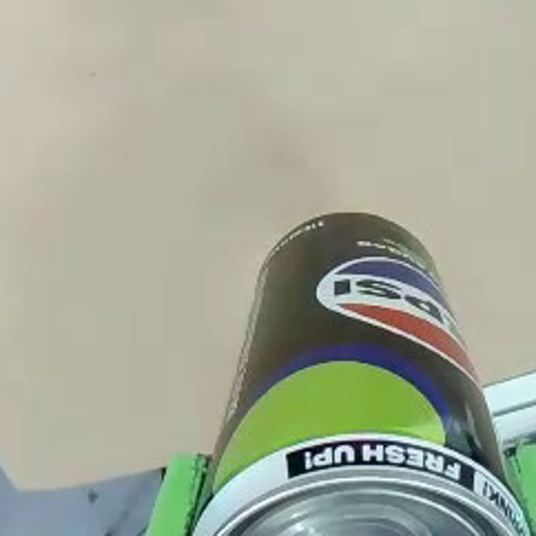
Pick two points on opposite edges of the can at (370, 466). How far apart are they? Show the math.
Real size ≈ 4.5 cm
Opposite edges: (213, 466), (503, 466)
Size in the image = 503 - 213 = 290 px
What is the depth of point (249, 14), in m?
0.422
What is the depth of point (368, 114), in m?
0.431
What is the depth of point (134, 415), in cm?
51.3
